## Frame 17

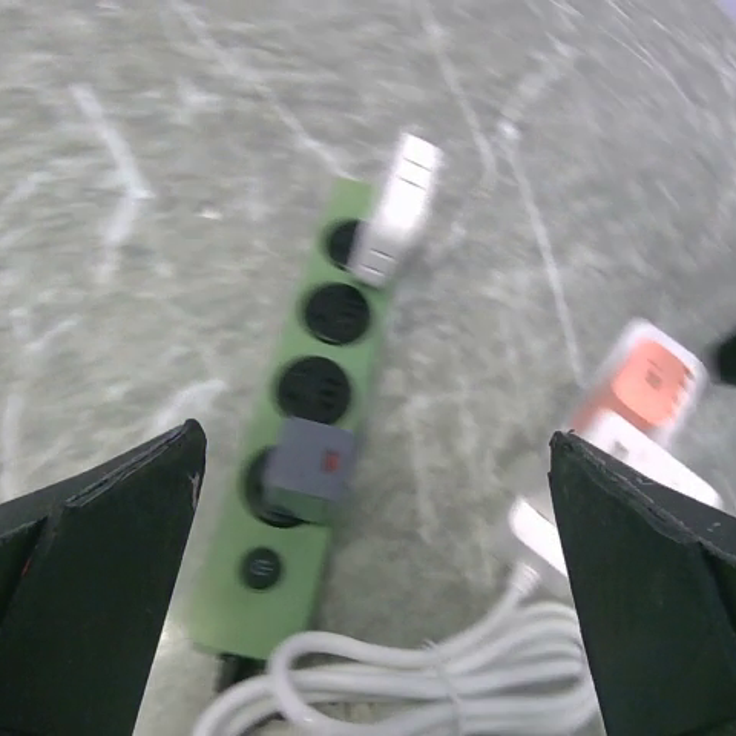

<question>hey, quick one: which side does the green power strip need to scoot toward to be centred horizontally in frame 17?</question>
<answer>Right</answer>
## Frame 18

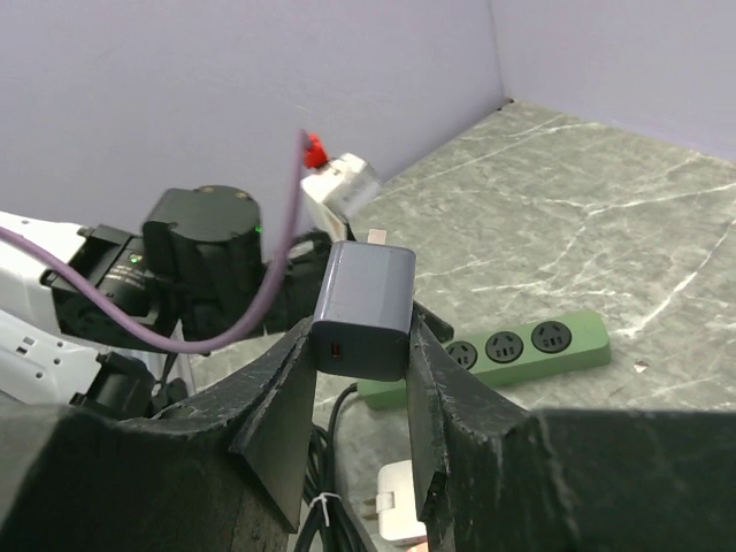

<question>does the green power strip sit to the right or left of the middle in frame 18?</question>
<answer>Right</answer>
